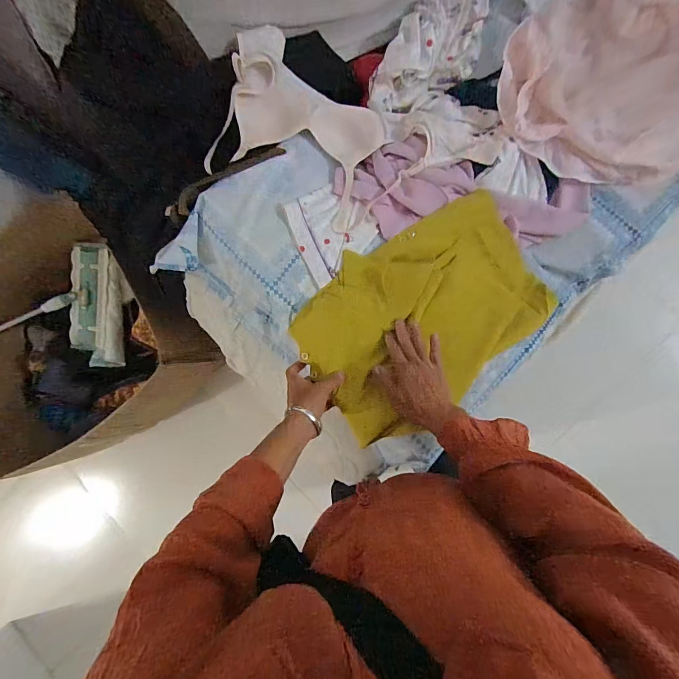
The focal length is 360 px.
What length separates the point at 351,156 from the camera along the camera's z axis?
617 millimetres

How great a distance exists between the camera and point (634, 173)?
62.0 centimetres

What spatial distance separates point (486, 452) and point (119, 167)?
2.718 ft

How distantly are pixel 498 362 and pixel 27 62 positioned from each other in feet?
3.974

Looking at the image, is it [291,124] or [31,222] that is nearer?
[291,124]

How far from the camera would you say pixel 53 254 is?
46.03 inches

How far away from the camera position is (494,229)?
0.596 m

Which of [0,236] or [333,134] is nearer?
[333,134]

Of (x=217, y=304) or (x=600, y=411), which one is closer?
(x=217, y=304)

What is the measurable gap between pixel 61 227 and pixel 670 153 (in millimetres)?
1551

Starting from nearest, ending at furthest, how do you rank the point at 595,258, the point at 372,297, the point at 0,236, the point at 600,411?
1. the point at 372,297
2. the point at 595,258
3. the point at 0,236
4. the point at 600,411

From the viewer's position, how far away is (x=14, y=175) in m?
0.999

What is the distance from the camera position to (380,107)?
0.656 meters

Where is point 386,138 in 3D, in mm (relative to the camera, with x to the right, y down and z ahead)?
(81, -350, 623)

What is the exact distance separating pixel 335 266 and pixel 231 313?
0.231 m

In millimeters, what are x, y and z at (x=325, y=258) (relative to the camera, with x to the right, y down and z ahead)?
(-22, -133, 584)

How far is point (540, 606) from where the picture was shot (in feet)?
0.740

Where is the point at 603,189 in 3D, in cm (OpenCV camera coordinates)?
(46.9, -26.7, 63.4)

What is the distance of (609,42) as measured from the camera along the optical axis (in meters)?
0.603

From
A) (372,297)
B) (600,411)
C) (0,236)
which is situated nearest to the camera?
(372,297)

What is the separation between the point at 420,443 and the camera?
54.2 cm

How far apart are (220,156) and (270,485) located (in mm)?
560

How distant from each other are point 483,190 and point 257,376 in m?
0.527
